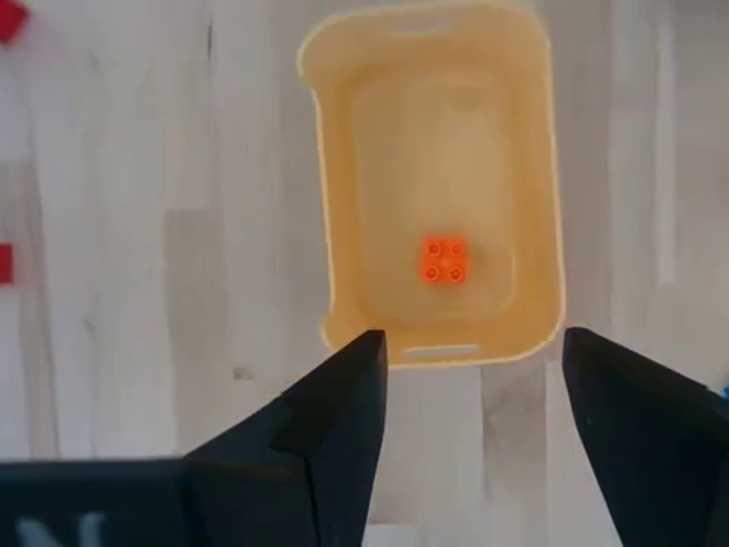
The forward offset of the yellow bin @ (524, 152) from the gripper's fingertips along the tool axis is 24.1 cm.
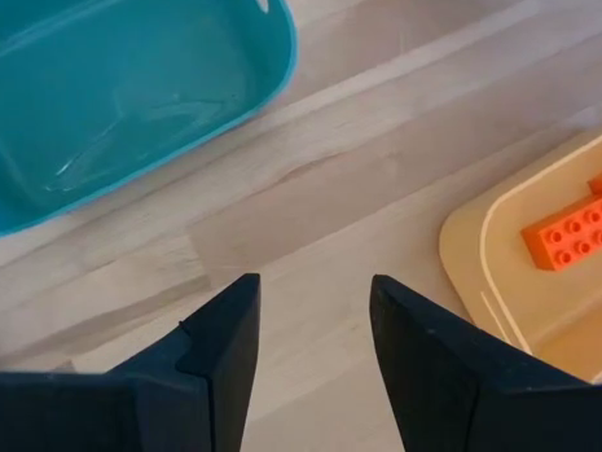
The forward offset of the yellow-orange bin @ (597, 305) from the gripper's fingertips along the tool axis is 18.0 cm.
